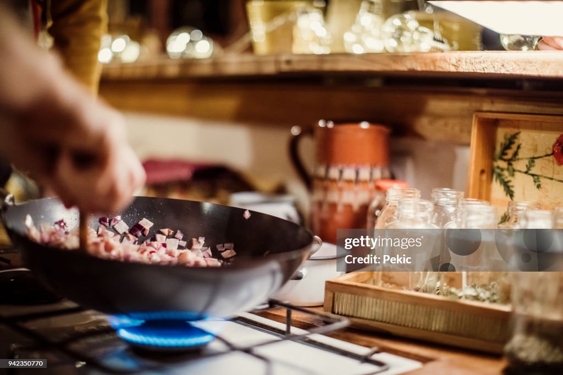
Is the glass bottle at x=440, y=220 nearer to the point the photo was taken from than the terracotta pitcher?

yes

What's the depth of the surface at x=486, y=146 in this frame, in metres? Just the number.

1.30

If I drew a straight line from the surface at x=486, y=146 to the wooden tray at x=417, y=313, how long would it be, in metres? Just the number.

0.32

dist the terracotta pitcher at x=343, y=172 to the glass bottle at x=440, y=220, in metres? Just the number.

0.30

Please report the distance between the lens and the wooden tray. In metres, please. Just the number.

1.09

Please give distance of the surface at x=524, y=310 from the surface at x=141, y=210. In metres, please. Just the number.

0.53

